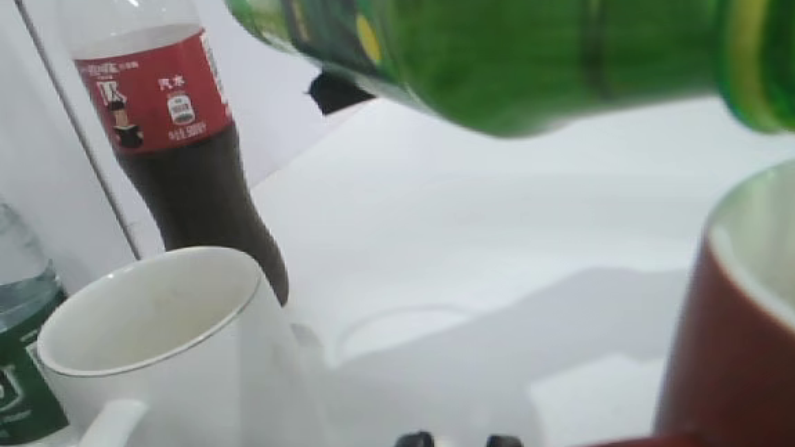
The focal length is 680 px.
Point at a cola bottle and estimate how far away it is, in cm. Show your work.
Position in the image: (140, 47)
Edges: (121, 165), (235, 126)
Size in the image = sqrt((235 - 121)**2 + (165 - 126)**2) = 120 px
Actual size ~ 5.4 cm
Depth = focal length * actual size / size in the image = 680 * 5.4 / 120 = 30.6 cm
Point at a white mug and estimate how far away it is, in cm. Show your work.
Position in the image: (170, 359)
Edges: (84, 434), (300, 366)
Size in the image = sqrt((300 - 84)**2 + (434 - 366)**2) = 226 px
Actual size ~ 7.6 cm
Depth = focal length * actual size / size in the image = 680 * 7.6 / 226 = 22.9 cm
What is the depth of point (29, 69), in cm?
37.4
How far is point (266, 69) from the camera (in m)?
0.54
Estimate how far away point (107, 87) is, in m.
0.29
